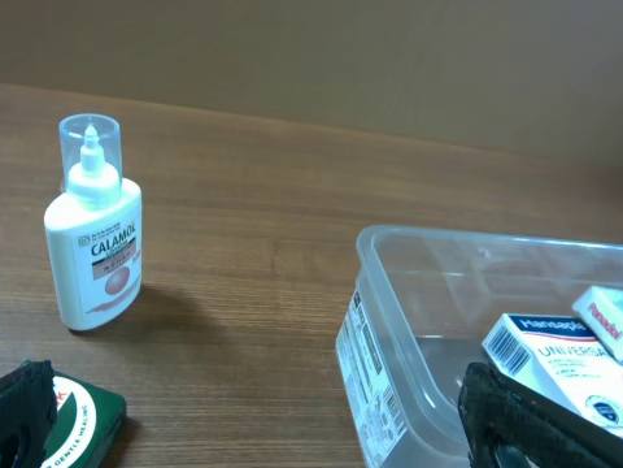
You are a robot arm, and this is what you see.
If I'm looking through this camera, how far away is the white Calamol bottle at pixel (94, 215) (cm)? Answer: Roughly 22.9 centimetres.
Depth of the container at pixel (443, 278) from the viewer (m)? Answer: The camera is 0.287 metres from the container at pixel (443, 278).
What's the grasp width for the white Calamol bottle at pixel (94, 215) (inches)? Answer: I'd say 2.3 inches.
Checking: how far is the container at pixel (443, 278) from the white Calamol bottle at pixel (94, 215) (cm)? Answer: Around 22.7 centimetres.
